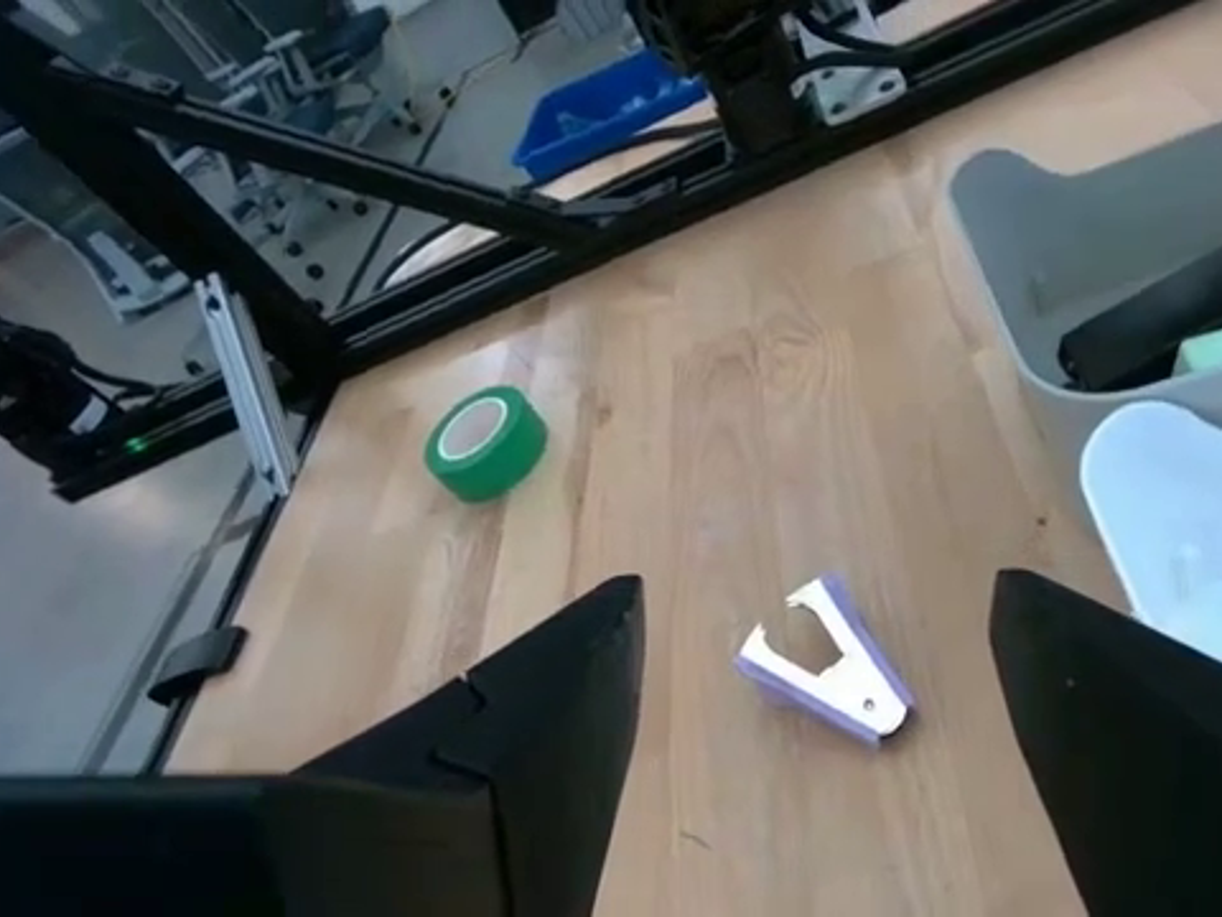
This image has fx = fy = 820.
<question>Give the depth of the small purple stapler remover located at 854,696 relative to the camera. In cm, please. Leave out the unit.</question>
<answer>25.2</answer>
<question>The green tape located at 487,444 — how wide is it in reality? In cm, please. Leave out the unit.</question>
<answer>5.9</answer>
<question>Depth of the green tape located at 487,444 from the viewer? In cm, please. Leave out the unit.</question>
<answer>41.4</answer>
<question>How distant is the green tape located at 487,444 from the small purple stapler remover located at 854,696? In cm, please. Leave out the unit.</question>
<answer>24.2</answer>
